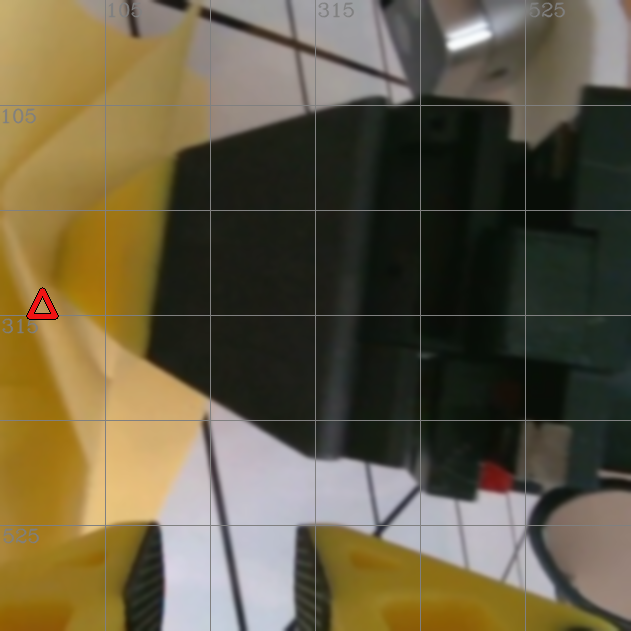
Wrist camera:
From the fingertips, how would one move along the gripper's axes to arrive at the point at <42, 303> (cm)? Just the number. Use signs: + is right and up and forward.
-4.0, +0.7, +6.4
